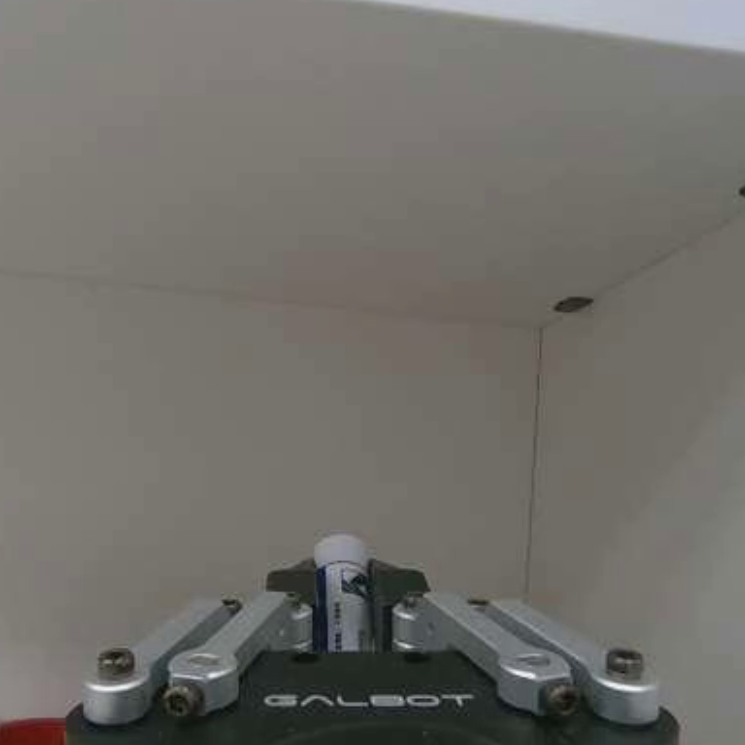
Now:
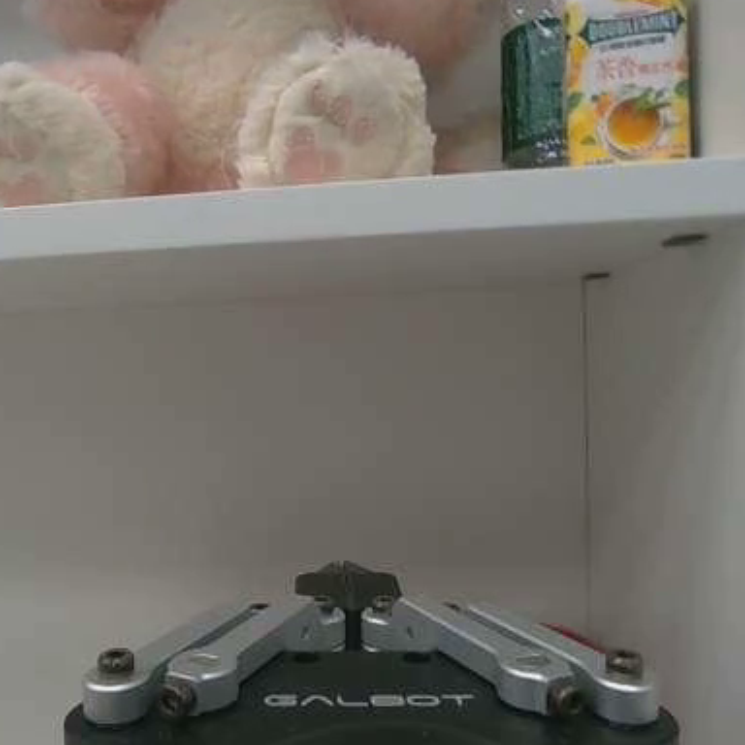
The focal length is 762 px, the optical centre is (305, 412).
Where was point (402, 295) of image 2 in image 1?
[331, 311]
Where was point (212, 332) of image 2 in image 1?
[82, 319]
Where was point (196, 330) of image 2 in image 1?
[61, 313]
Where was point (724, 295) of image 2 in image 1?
out of view
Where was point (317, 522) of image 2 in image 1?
[182, 588]
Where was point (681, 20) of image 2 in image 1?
out of view
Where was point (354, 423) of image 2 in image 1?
[250, 461]
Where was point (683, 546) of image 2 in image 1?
out of view
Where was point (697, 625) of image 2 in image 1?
out of view
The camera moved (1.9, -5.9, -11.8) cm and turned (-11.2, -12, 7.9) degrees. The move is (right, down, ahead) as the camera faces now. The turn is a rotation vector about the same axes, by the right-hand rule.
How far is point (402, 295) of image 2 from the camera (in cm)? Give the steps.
Match in image 1: (331, 311)
Lens distortion: small
Corrected for the turn = (331, 311) rotated by (11.2, 12, -7.9) degrees = (473, 134)
Parallax in y = 134 - 295 = -161 px
Pixels from centre = 134 - 412 = -278 px
Depth = (focal length · move down - pixels from centre · move ahead) / parallax = (762 · (-5.9) - (-278) · (-11.8)) / (-161) = (-4495.8 - 3280.4) / (-161) = -7776.2 / (-161) = 48.3 cm
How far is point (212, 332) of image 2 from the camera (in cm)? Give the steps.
Match in image 1: (82, 319)
Lens distortion: small
Corrected for the turn = (82, 319) rotated by (11.2, 12, -7.9) degrees = (221, 190)
Parallax in y = 190 - 332 = -142 px
Pixels from centre = 190 - 412 = -222 px
Depth = (focal length · move down - pixels from centre · move ahead) / parallax = (762 · (-5.9) - (-222) · (-11.8)) / (-142) = (-4495.8 - 2619.6) / (-142) = -7115.4 / (-142) = 50.1 cm
